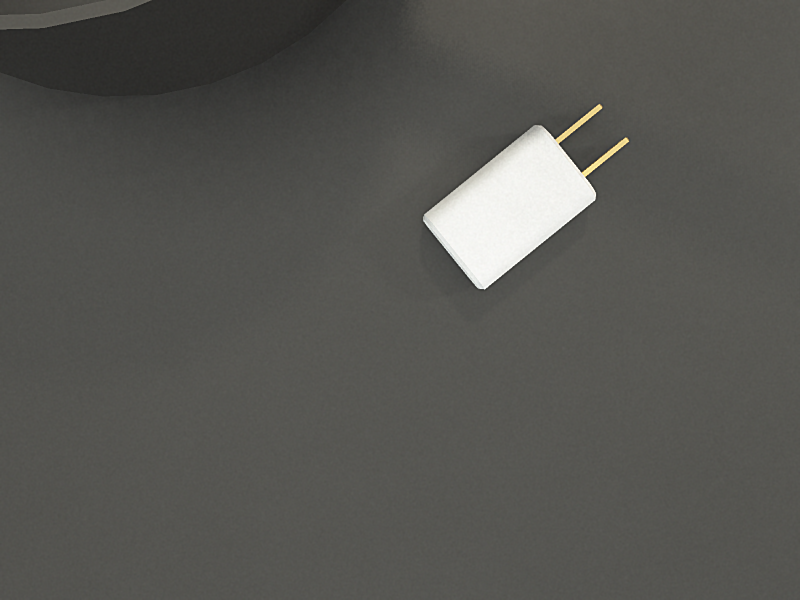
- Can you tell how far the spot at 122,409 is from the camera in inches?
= 14.1
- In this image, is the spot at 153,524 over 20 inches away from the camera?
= no
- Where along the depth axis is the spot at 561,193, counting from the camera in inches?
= 13.3
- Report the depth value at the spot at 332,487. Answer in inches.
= 14.1
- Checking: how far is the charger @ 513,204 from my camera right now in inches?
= 13.3
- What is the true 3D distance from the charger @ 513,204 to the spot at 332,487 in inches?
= 4.1
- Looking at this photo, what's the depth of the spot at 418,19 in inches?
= 13.9
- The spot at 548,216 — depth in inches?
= 13.3
